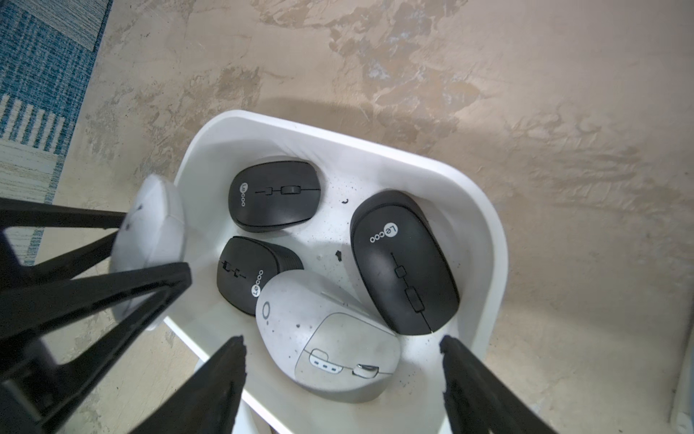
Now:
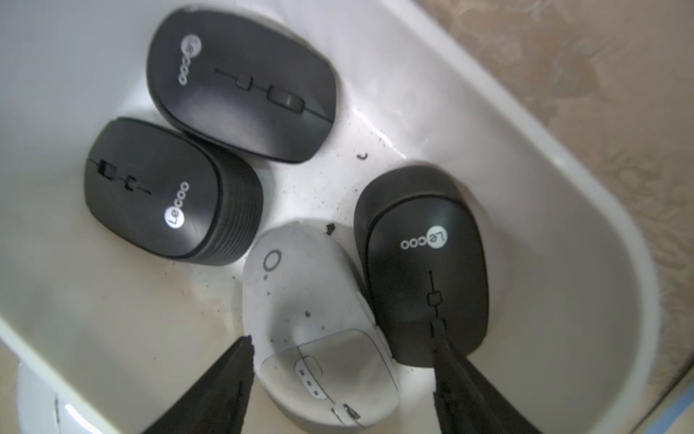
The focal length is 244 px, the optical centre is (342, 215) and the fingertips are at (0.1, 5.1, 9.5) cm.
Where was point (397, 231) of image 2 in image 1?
[366, 233]
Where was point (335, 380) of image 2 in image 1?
[340, 353]
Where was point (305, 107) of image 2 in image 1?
[301, 189]
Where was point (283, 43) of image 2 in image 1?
[283, 164]
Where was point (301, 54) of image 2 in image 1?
[293, 164]
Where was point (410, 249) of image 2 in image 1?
[376, 241]
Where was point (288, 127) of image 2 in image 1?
[297, 203]
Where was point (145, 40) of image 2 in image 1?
[227, 195]
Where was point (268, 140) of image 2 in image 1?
[289, 214]
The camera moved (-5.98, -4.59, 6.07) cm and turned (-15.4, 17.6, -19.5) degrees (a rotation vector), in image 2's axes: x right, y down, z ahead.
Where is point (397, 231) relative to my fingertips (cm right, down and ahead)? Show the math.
Match in image 1: (366, 233)
Lens distortion: small
Without the rotation = (366, 233) rotated by (15.4, -17.6, 19.5) degrees = (295, 161)
Parallax in x = 295 - 397 = -102 px
Pixels from centre = 295 - 342 = -47 px
Depth = (focal length · move right - pixels from centre · move ahead) / parallax = (244 · (-5.98) - (-47) · 6.07) / (-102) = (-1459.12 - (-285.29)) / (-102) = -1173.83 / (-102) = 11.5 cm
Right of the camera = (x - centre x) · depth / focal length = (397 - 342) · 11.5 / 244 = 2.6 cm
Down from the camera = (y - centre y) · depth / focal length = (231 - 215) · 11.5 / 244 = 0.8 cm
From the fingertips = (right, down, depth) - fingertips = (2.6, 0.8, 11.5) - (0.1, 5.1, 9.5) = (2.5, -4.3, 2.0) cm
Would closing now pinch that exact spot? no
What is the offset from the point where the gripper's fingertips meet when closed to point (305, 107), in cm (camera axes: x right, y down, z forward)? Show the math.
Match in image 1: (301, 189)
Lens distortion: small
Without the rotation = (301, 189) rotated by (15.4, -17.6, 19.5) degrees = (237, 84)
Parallax in x = 237 - 305 = -68 px
Pixels from centre = 237 - 342 = -105 px
Depth = (focal length · move right - pixels from centre · move ahead) / parallax = (244 · (-5.98) - (-105) · 6.07) / (-68) = (-1459.12 - (-637.35)) / (-68) = -821.77 / (-68) = 12.1 cm
Right of the camera ≈ -1.9 cm
Down from the camera ≈ -5.0 cm
From the fingertips = (right, down, depth) - fingertips = (-1.9, -5.0, 12.1) - (0.1, 5.1, 9.5) = (-2.0, -10.1, 2.6) cm
Would closing now pinch that exact spot? no
